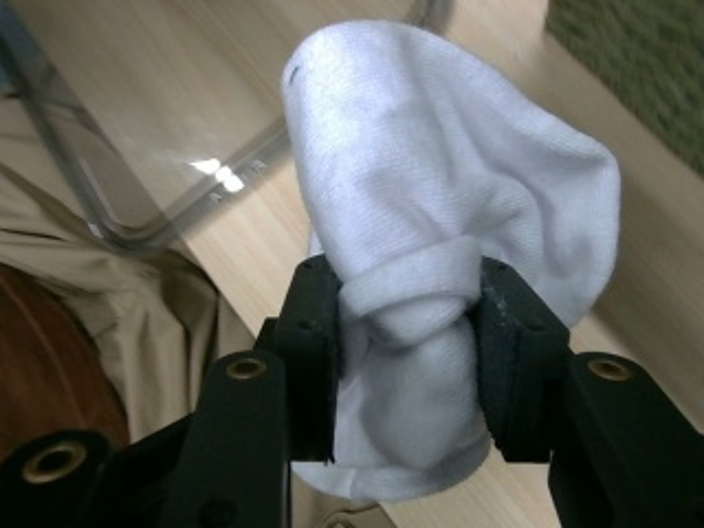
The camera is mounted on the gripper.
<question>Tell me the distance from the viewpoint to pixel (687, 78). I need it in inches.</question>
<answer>It's roughly 5.2 inches from the lens.</answer>
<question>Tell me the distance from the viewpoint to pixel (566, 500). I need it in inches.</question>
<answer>It's roughly 2.8 inches from the lens.</answer>
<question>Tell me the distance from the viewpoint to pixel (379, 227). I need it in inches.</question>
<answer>It's roughly 3.5 inches from the lens.</answer>
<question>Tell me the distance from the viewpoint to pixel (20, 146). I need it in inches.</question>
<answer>It's roughly 11.3 inches from the lens.</answer>
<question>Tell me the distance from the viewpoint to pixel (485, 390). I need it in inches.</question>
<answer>It's roughly 3.5 inches from the lens.</answer>
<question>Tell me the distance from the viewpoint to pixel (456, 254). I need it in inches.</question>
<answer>It's roughly 3.5 inches from the lens.</answer>
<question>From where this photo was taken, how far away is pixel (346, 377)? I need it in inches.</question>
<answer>The depth is 4.0 inches.</answer>
